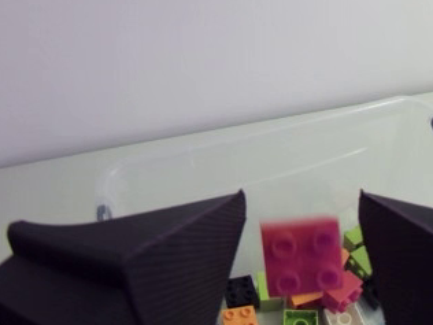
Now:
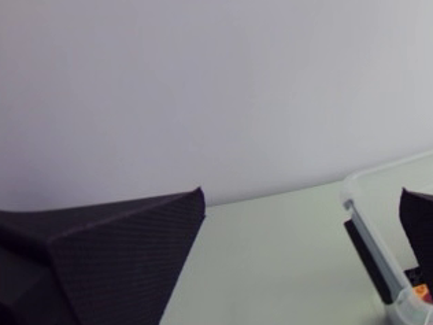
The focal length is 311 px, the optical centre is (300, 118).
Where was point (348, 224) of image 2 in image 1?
hidden
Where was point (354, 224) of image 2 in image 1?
hidden
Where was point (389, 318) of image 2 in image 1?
out of view
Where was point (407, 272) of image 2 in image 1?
[226, 284]
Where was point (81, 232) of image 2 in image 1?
on the gripper
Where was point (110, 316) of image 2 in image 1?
on the gripper
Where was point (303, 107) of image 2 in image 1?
[130, 44]
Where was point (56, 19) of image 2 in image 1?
out of view
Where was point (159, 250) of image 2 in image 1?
on the gripper
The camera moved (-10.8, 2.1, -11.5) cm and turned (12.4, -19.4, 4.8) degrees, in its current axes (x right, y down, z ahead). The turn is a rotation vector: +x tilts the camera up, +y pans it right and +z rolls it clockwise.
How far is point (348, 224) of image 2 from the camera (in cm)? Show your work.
Same point in image 1: hidden, so can't triangulate
Depth ≈ 27.9 cm
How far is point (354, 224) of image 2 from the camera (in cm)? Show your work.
Same point in image 1: hidden, so can't triangulate
Depth ≈ 27.1 cm
